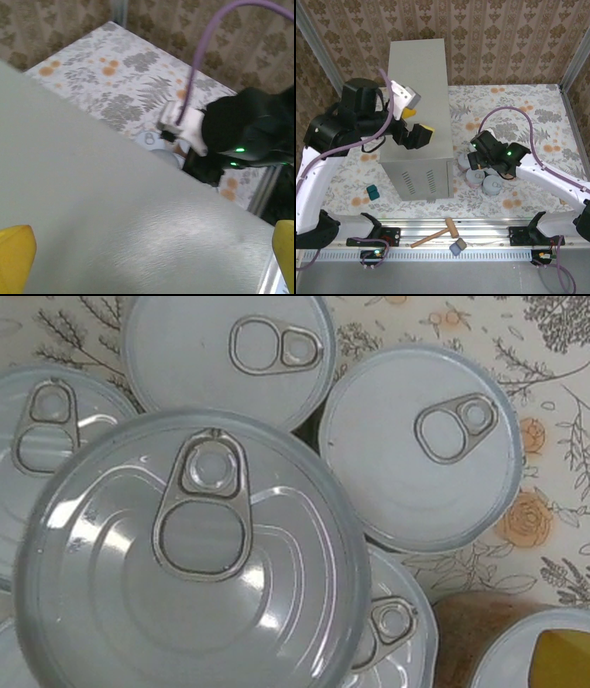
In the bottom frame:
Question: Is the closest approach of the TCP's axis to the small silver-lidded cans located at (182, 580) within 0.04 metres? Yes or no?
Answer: yes

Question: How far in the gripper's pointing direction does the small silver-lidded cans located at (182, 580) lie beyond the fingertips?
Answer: That'd be 0.023 metres.

